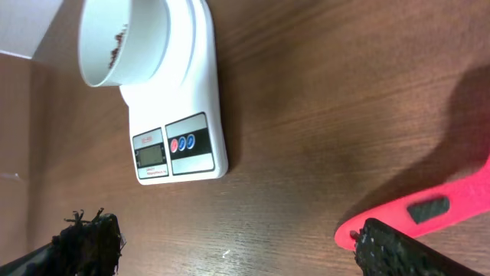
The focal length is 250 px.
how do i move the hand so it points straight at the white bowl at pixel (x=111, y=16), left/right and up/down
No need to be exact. 6 inches to the left and 3 inches up
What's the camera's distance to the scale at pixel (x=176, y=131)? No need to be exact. about 10 inches
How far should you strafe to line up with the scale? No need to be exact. 3 inches to the left
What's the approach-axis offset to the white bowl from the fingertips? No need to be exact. about 9 inches
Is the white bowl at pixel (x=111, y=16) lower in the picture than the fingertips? no
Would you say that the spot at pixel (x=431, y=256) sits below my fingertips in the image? yes
